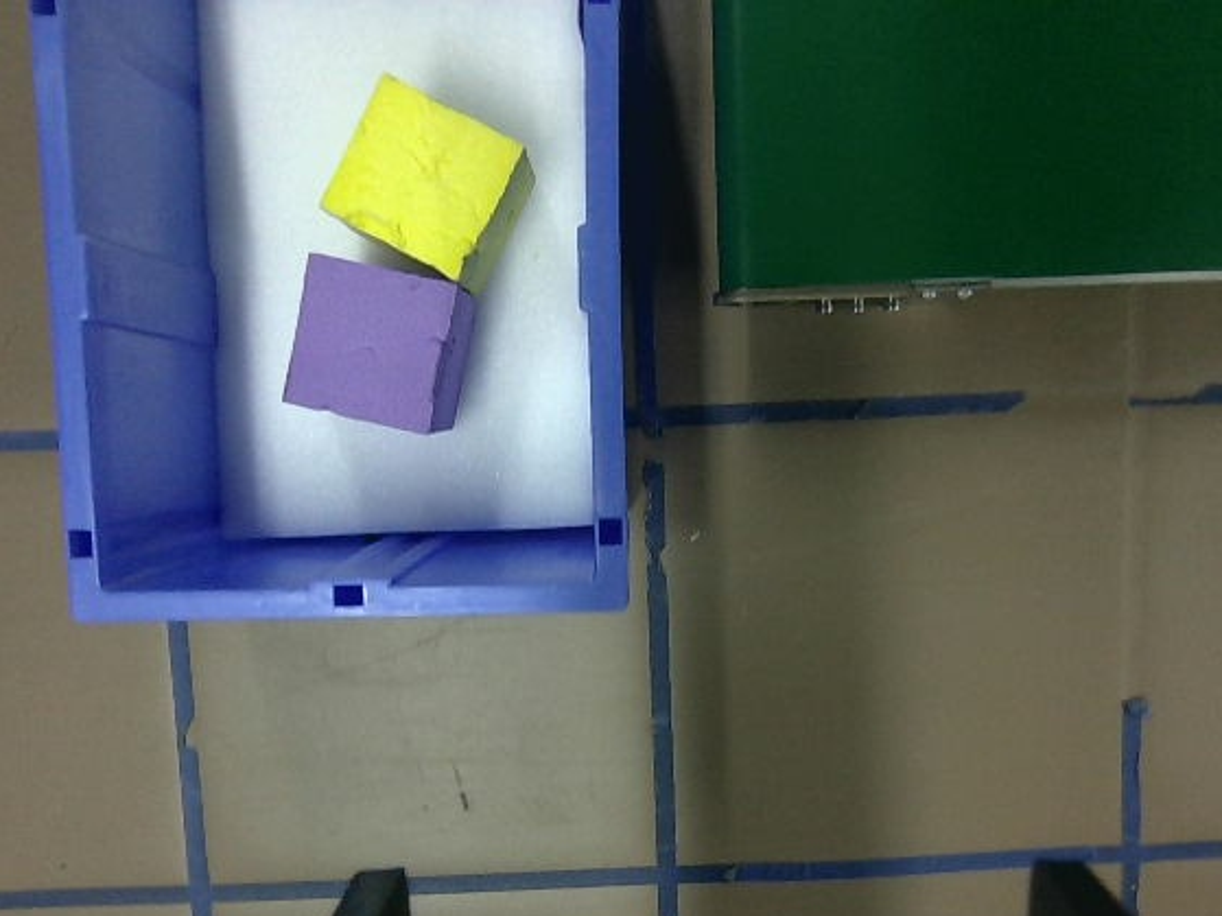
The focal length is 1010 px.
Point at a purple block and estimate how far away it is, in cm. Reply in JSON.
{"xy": [381, 339], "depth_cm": 39.8}
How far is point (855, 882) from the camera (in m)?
0.489
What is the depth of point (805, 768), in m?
0.488
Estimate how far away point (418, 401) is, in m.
0.400
